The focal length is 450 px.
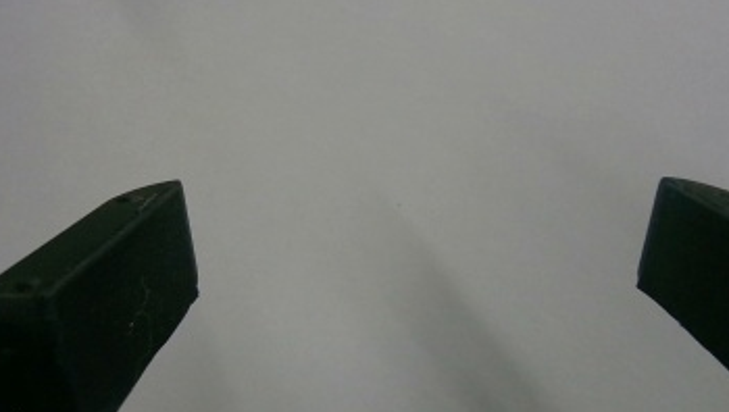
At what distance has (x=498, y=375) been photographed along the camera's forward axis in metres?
0.151

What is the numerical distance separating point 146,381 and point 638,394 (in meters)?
0.168

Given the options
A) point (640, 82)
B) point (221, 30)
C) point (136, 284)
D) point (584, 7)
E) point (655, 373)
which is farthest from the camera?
point (221, 30)

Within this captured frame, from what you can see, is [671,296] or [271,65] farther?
[271,65]

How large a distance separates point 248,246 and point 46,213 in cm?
10.0

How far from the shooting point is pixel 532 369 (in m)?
0.150

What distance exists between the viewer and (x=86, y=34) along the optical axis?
0.910 ft

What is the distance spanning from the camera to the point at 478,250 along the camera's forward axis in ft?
0.573

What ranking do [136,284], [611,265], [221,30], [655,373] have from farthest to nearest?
[221,30]
[611,265]
[655,373]
[136,284]

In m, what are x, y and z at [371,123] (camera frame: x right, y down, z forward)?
(0.004, -0.039, 0.214)

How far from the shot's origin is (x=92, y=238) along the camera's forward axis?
0.226 feet

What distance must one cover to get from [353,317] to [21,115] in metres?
0.214

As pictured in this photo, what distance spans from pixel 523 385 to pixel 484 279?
39 mm

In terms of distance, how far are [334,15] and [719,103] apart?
198 millimetres

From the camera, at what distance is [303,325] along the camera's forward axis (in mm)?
168

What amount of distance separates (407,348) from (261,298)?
0.194ft

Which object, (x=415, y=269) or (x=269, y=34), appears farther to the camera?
(x=269, y=34)

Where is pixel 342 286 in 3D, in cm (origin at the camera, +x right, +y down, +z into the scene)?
(-0.8, 3.1, 17.4)

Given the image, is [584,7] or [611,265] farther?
[584,7]

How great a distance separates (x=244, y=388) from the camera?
15.9 cm

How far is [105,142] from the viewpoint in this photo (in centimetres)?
22.8

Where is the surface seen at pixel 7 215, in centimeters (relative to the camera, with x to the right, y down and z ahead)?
(-16.3, 0.4, 21.2)

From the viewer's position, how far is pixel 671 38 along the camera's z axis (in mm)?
219
